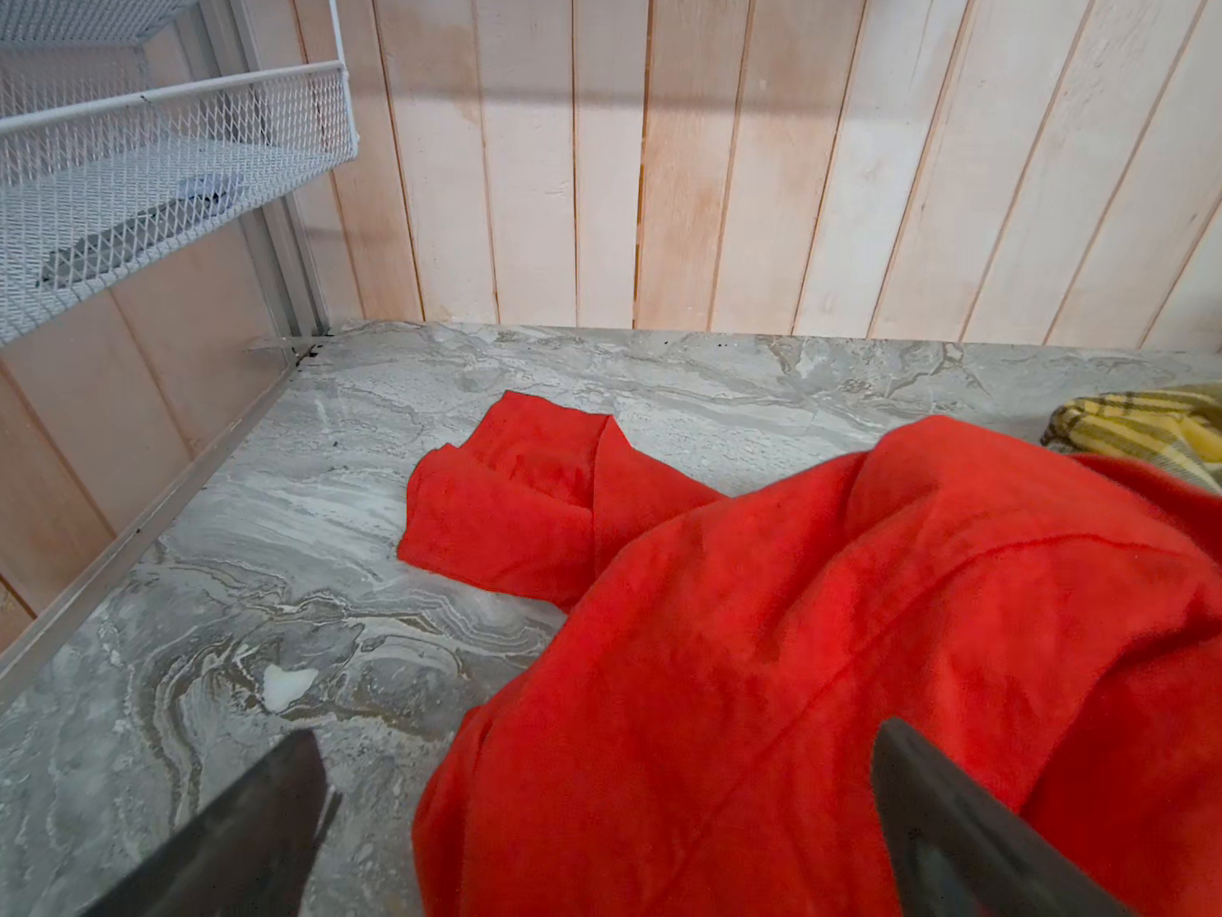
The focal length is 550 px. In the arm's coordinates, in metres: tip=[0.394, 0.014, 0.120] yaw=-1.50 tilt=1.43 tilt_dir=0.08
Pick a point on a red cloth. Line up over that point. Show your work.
Red cloth: at (1109, 630)
Spot straight below the gripper: (593, 871)
Offset right in the picture ≈ 0.099 m
Offset up in the picture ≈ 0.018 m
Picture right, in the arm's axes = (cos(yaw), sin(yaw)) = (cos(-1.50), sin(-1.50)) = (0.071, -0.997)
Picture up, in the arm's axes = (-sin(yaw), cos(yaw)) = (0.997, 0.071)
Move = offset right * picture right + offset up * picture up = 0.099 * (0.071, -0.997) + 0.018 * (0.997, 0.071) = (0.025, -0.097) m
New position = tip + move = (0.394, 0.014) + (0.025, -0.097) = (0.419, -0.083) m
Distance to move = sqrt(0.025^2 + (-0.097)^2) = 0.100 m
Already lined up (within 0.02 m)? 0.100 >= 0.02, so no
